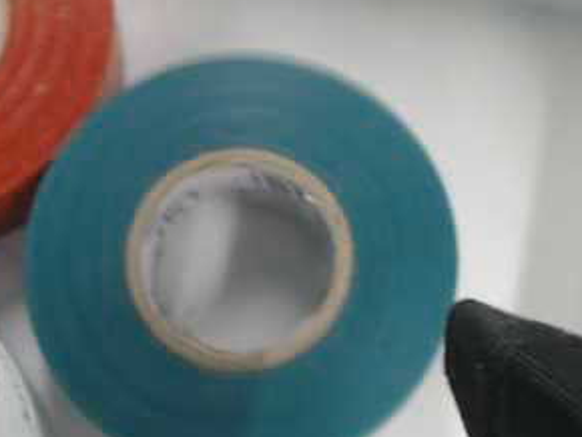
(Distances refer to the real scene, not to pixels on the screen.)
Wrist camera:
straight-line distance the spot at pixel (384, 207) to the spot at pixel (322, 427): 4 centimeters
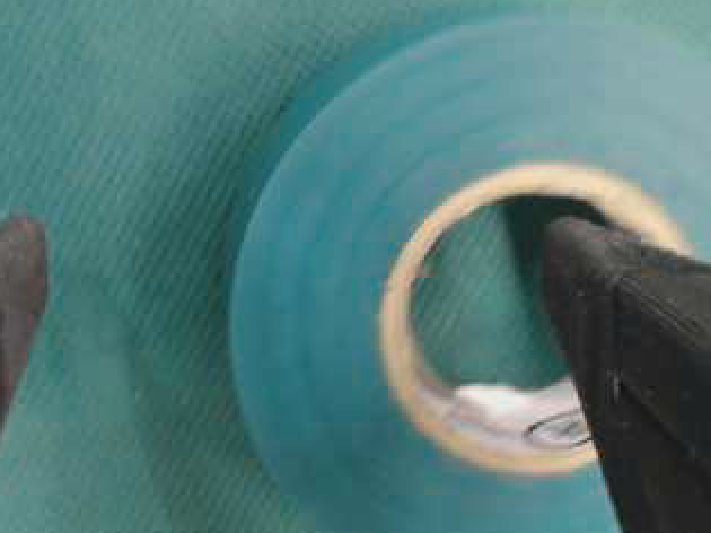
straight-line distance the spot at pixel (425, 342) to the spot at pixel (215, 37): 5 centimeters
